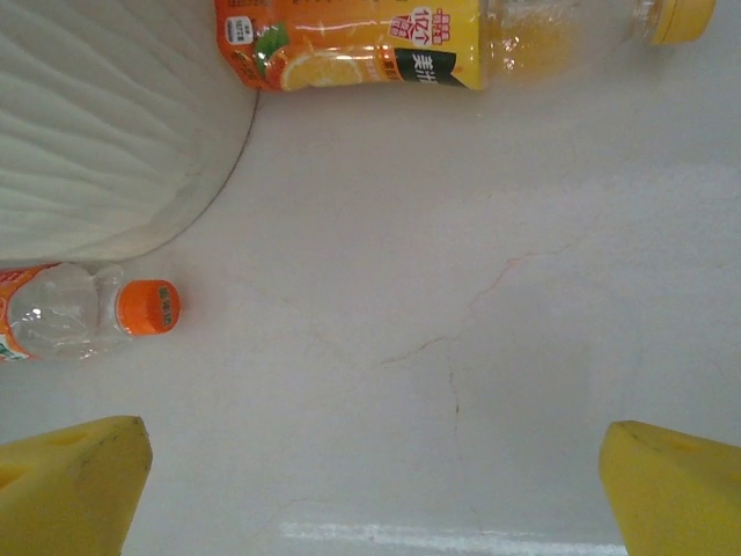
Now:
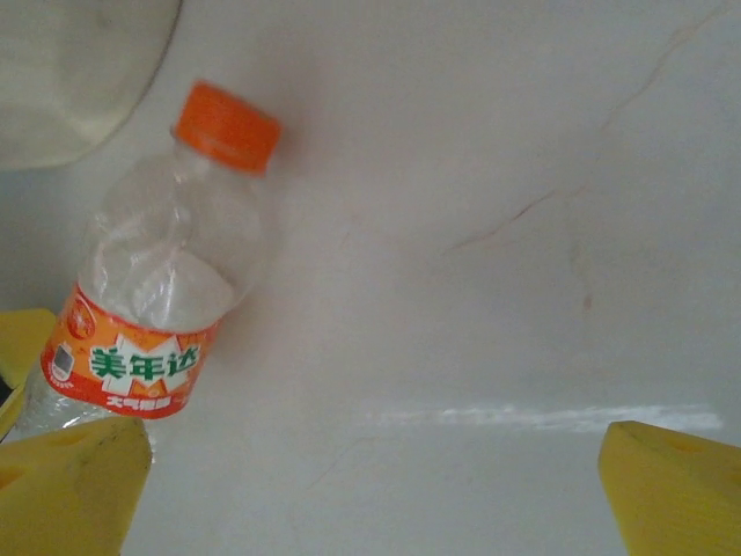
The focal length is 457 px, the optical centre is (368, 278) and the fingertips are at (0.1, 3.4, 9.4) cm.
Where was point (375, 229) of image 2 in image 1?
[331, 344]
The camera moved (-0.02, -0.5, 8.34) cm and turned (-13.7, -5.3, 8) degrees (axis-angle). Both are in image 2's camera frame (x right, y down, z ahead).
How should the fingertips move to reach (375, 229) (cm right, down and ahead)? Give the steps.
Same point in image 1: (331, 344)
Lens distortion: small
With the camera's turn undone = (331, 344) rotated by (13.7, 5.3, -8) degrees = (375, 236)
Disparity in y = 236 - 229 = 7 px, too small to triangulate
Depth by eye ≈ 16.0 cm
Right of the camera = (x - centre x) · depth / focal length = (375 - 368) · 16.0 / 457 = 0.2 cm
Down from the camera = (y - centre y) · depth / focal length = (229 - 278) · 16.0 / 457 = -1.7 cm
Offset = (right, down, depth) - fingertips = (0.2, -1.7, 16.0) - (0.1, 3.4, 9.4) = (0.1, -5.1, 6.6) cm
Between the fingers? no
